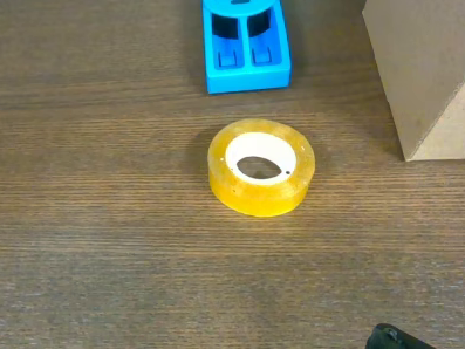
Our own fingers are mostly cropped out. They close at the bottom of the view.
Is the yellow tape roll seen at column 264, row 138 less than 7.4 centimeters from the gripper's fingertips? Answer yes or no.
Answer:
No
